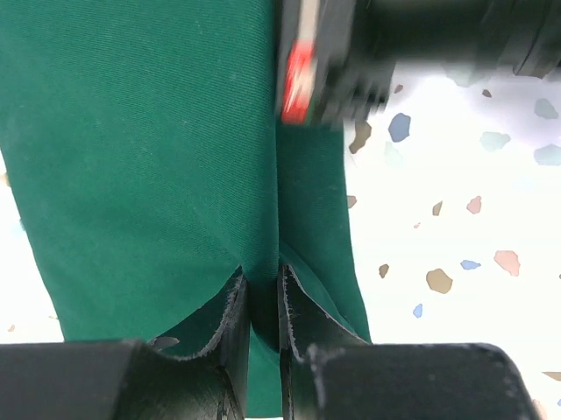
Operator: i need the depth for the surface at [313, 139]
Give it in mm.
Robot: 170 mm.
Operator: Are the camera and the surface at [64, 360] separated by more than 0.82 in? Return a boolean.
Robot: True
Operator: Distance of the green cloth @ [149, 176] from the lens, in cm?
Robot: 16.5 cm.
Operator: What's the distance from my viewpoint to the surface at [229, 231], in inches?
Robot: 5.3 in.
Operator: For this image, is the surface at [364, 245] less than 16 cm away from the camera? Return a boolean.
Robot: False
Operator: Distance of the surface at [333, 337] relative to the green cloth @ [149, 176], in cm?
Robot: 12.6 cm.
